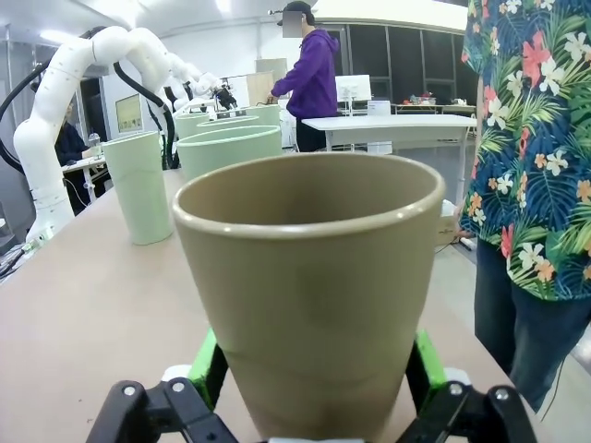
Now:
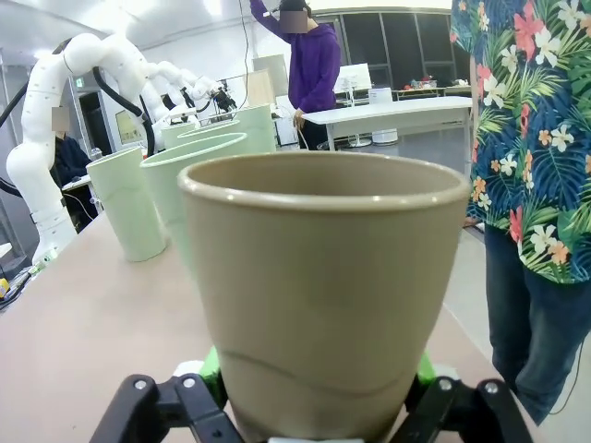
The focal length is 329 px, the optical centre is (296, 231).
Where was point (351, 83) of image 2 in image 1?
[351, 93]
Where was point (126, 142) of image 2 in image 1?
[123, 131]
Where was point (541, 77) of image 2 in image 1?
[543, 103]
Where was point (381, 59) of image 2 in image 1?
[383, 72]
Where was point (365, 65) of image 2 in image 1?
[366, 77]
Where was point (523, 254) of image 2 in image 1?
[510, 269]
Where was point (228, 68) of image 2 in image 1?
[231, 67]
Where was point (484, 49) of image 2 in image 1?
[492, 72]
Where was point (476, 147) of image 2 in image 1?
[476, 164]
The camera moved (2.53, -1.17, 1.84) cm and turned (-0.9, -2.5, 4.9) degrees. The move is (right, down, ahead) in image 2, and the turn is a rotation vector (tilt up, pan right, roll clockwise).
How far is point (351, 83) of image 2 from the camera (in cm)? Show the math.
Match in image 1: (351, 93)
Lens distortion: too large to triangulate
Depth by eye ~ 493.0 cm
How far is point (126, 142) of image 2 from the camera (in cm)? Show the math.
Match in image 1: (123, 131)
Lens distortion: too large to triangulate
Depth by eye ~ 298.9 cm
